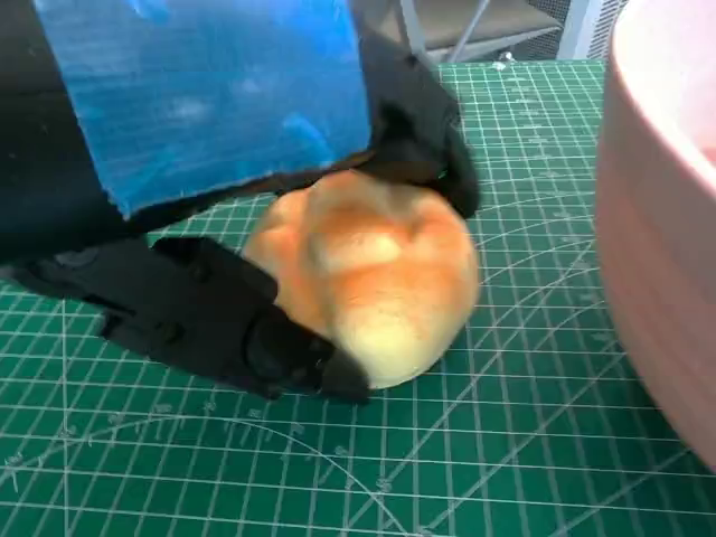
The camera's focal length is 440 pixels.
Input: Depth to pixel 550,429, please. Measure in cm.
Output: ~13.4 centimetres.
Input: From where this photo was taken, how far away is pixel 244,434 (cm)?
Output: ~13.9 centimetres.
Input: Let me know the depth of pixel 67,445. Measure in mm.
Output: ~140 millimetres.
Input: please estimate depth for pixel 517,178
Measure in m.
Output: ~0.220 metres.
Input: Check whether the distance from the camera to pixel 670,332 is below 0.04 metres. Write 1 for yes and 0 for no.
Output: 0
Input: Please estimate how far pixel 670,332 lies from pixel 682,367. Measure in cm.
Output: ~0.7 centimetres.
